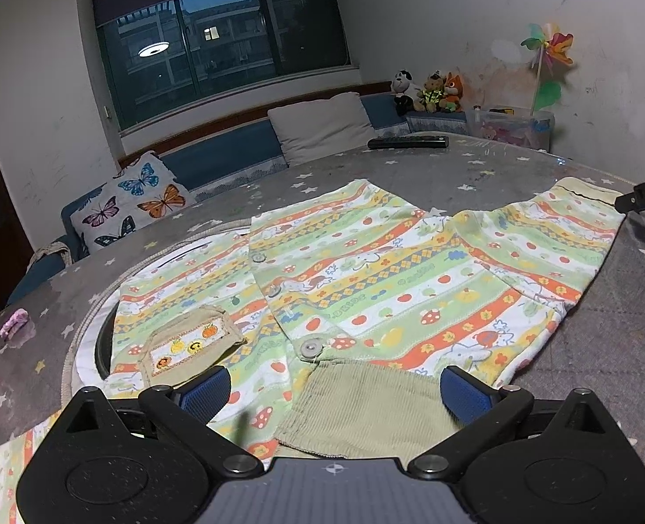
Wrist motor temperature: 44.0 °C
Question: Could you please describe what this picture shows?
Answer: A black gripper with two blue-padded fingers is positioned before a colourful striped child's garment spread on a table with a grey, star-patterned cover, with a cushion, a pillow and stuffed toys on a blue seat beneath a window in the background.

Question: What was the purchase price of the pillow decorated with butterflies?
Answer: The price of the pillow cannot be determined from the photograph.

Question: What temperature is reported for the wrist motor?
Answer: The reported wrist motor temperature is 44.0 °C.

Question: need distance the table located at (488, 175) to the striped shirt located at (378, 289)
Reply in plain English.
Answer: Going straight from the table located at (488, 175) to the striped shirt located at (378, 289) covers 29.5 centimetres.

